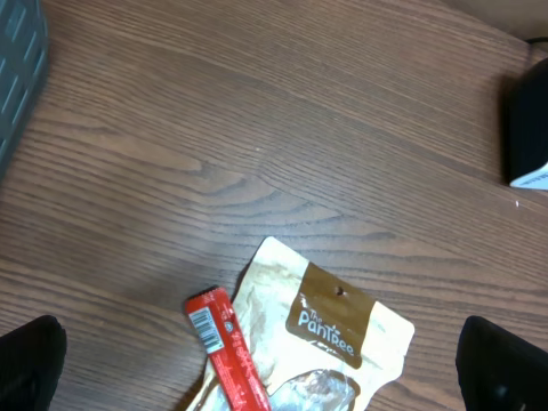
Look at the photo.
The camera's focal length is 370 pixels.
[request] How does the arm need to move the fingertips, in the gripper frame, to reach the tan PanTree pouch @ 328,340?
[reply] The fingertips need to go 5.7 cm right, 14.7 cm down and 14.1 cm forward.
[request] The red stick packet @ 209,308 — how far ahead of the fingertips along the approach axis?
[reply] Approximately 14.8 cm.
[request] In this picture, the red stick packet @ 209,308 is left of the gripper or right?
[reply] I'd say left.
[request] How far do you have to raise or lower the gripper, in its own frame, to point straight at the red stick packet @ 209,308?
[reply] The up/down move of the end effector in its own frame that lines it up with the red stick packet @ 209,308 is 12.2 cm down.
